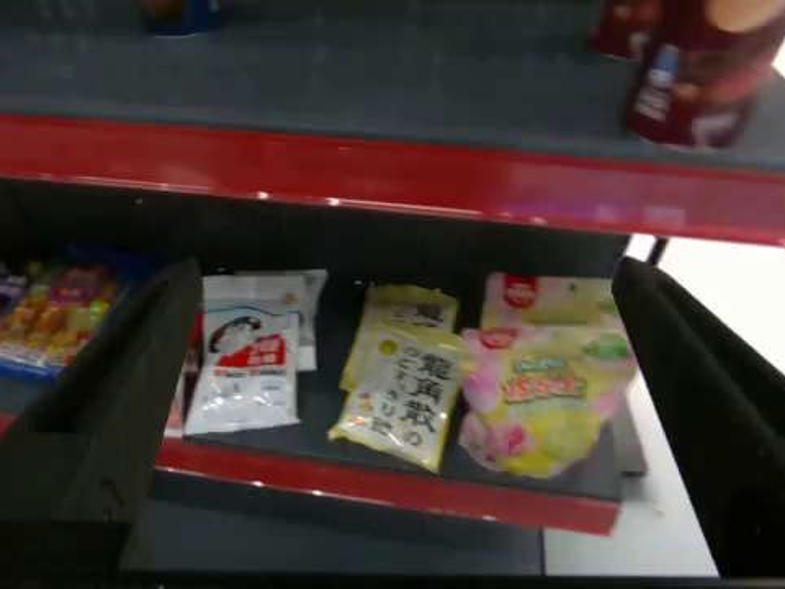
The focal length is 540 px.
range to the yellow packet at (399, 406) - 65 cm
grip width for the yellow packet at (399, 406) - 12 cm
